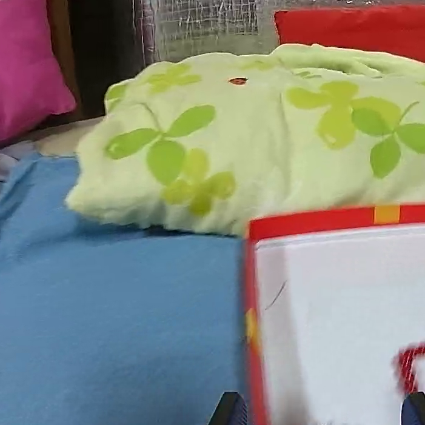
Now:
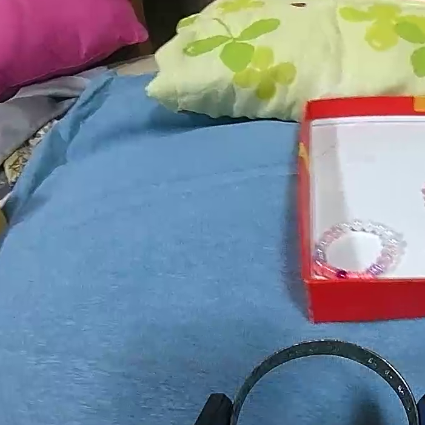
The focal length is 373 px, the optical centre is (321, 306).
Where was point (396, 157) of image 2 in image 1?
[358, 305]
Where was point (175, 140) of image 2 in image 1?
[104, 261]
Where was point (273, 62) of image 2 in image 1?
[209, 172]
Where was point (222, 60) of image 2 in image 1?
[150, 167]
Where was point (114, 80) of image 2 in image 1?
[38, 165]
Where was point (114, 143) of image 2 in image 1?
[40, 254]
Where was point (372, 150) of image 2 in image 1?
[329, 293]
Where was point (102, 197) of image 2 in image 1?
[31, 349]
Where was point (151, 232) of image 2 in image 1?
[91, 423]
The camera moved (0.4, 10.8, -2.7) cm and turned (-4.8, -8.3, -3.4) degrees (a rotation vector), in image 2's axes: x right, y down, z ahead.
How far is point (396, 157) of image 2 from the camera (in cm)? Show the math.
In image 1: (358, 305)
Lens distortion: too large to triangulate
Depth ≈ 30.0 cm
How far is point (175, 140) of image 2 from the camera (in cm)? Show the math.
In image 1: (104, 261)
Lens distortion: too large to triangulate
Depth ≈ 38.0 cm
